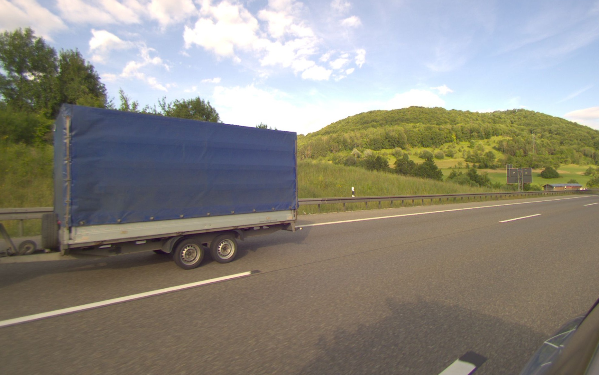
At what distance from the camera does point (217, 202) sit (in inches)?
227

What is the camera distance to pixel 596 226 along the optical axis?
11.1m

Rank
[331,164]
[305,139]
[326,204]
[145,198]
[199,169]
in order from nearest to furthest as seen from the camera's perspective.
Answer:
[145,198]
[199,169]
[305,139]
[326,204]
[331,164]

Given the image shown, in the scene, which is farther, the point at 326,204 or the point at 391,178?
the point at 391,178

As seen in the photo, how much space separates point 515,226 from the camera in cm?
1105

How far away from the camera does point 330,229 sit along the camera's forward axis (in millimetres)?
9987

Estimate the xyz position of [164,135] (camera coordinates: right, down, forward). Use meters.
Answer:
(-2.18, -0.80, 5.13)

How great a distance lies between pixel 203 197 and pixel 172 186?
0.55m

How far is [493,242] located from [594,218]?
32.4 feet

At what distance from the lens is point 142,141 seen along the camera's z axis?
4.90m

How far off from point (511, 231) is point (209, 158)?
30.6 ft

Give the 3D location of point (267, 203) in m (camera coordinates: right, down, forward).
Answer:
(-0.65, 0.30, 6.49)

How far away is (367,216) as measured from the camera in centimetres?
1394

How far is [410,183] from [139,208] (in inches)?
1122

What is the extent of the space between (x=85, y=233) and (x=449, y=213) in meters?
15.3

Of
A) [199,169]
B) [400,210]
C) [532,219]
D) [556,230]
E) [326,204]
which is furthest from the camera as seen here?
[326,204]

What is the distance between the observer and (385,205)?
20.5 m

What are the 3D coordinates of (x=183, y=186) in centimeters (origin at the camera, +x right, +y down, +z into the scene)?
(-195, -1, 537)

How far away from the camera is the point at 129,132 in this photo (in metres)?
4.78

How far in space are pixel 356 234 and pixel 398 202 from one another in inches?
596

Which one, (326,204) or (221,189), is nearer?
(221,189)

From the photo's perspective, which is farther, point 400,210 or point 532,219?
point 400,210

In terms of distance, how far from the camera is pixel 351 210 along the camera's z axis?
1675cm
